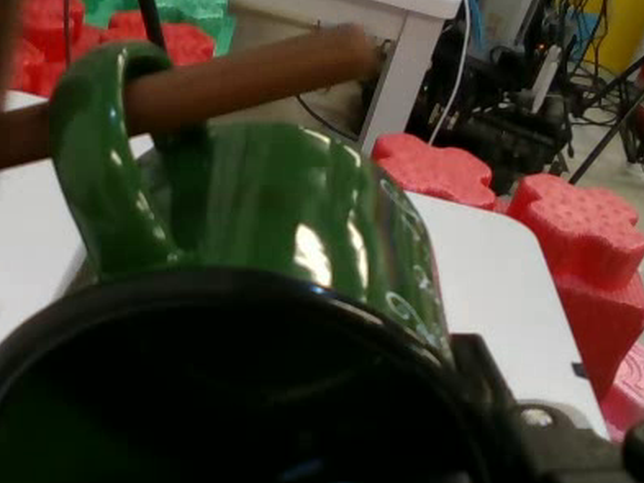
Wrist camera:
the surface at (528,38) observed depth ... 2.25 metres
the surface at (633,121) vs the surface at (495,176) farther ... the surface at (633,121)
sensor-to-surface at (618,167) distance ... 2.60 metres
